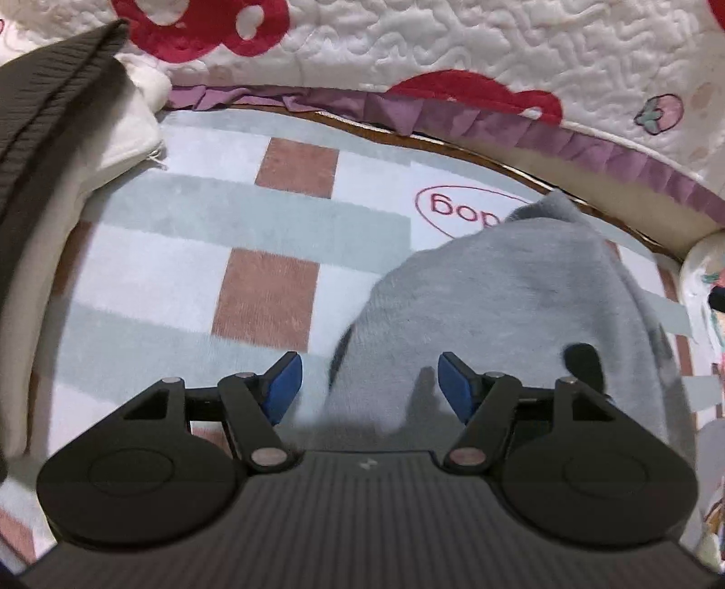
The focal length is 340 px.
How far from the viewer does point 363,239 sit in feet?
0.90

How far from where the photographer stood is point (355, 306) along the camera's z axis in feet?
0.81

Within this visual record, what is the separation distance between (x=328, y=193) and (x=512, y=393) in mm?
238

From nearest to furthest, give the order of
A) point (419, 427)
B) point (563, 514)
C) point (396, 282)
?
point (563, 514)
point (419, 427)
point (396, 282)

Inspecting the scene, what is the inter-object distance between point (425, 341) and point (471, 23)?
0.905 ft

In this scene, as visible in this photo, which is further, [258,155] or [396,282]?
[258,155]

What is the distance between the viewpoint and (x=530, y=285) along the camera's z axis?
22.4 cm

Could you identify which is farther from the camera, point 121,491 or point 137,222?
point 137,222

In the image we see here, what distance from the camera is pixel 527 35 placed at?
0.22 m

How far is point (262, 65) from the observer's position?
0.906ft

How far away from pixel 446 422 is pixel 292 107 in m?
0.32

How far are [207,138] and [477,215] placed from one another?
27.9cm

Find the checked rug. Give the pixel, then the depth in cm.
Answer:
(254, 218), 25.6 cm

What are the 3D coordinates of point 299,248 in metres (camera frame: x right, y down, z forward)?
(-0.052, -0.026, 0.255)

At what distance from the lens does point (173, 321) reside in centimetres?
20.5

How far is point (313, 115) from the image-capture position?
1.068ft

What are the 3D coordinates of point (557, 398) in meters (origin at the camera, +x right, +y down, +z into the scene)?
(0.054, 0.033, 0.081)

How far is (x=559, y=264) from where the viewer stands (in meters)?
0.23
